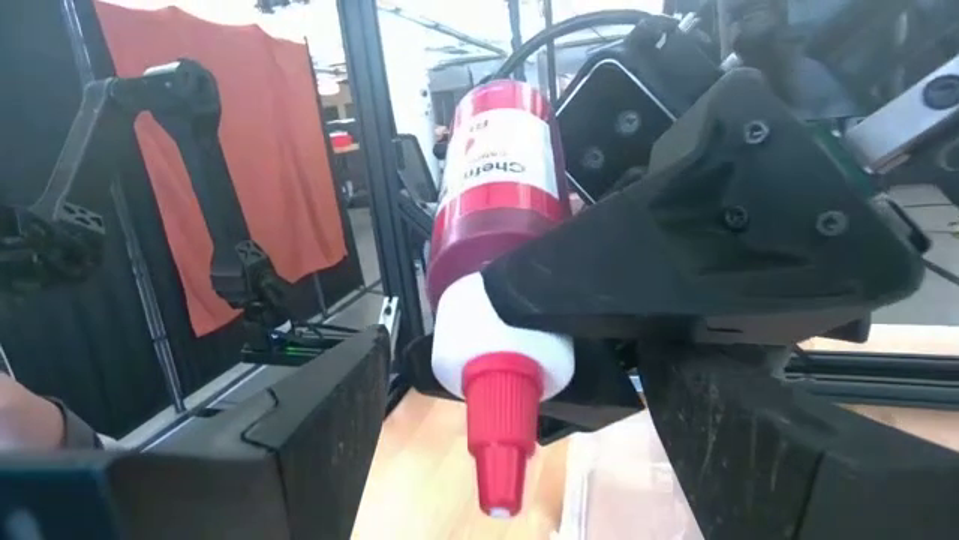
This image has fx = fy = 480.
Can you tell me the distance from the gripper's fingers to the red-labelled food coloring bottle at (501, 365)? 2.3 cm
